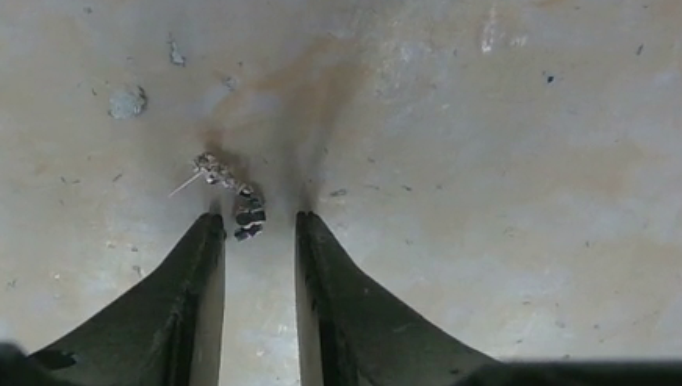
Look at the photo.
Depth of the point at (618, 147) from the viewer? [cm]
14.8 cm
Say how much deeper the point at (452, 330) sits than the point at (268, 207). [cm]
3.2 cm
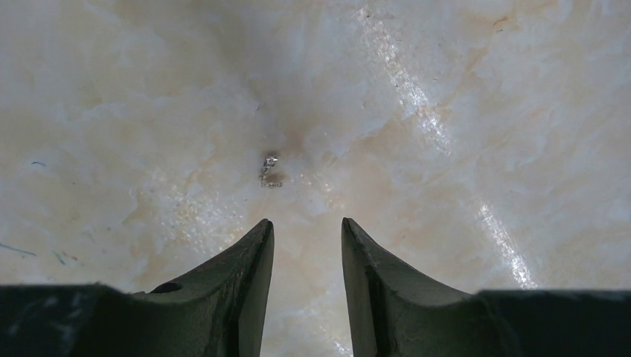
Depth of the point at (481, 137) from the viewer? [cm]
17.2 cm
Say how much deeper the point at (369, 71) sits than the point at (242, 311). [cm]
7.7 cm
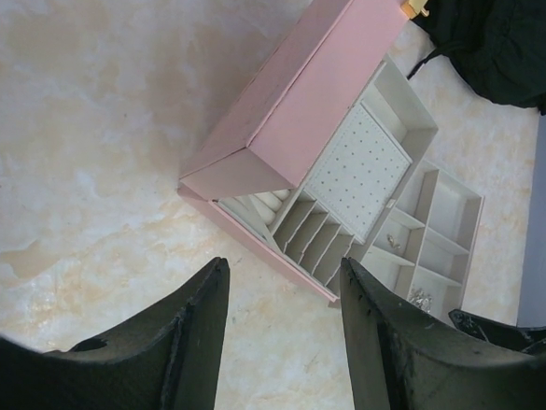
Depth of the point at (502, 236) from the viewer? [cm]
68.4 cm
